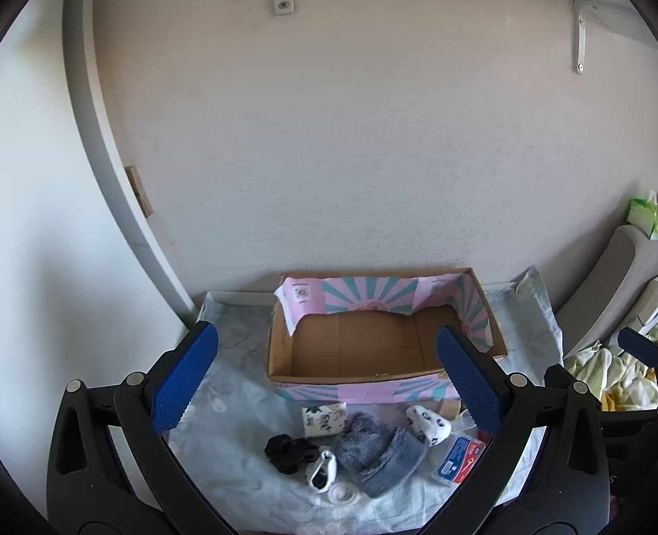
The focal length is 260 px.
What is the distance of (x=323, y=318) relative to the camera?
0.448 meters

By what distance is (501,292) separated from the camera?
1.521 ft

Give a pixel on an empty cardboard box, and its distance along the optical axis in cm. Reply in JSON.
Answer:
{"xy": [357, 351], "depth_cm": 40.1}

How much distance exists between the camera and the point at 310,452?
0.276m

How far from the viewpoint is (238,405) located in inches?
13.82

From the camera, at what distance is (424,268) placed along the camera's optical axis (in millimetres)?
436

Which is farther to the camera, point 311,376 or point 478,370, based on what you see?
point 311,376

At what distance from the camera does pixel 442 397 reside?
32.9 cm

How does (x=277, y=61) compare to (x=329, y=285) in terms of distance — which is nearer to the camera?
(x=277, y=61)

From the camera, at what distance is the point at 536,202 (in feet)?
1.169

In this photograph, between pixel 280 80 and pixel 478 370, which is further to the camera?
pixel 280 80

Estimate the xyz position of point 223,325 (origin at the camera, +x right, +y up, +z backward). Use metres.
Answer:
(-0.197, -0.109, -0.449)

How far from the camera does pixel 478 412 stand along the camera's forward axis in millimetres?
68

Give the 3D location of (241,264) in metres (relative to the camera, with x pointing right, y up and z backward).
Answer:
(-0.133, 0.005, -0.382)

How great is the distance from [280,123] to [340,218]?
0.510ft

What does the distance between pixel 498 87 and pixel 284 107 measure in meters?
0.285

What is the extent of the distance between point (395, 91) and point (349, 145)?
0.291ft

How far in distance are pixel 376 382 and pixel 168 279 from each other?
0.349 m

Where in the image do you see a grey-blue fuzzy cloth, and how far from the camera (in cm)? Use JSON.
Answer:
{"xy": [376, 454], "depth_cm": 25.5}

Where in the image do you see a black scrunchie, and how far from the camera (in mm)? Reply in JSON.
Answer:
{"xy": [288, 452], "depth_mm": 272}
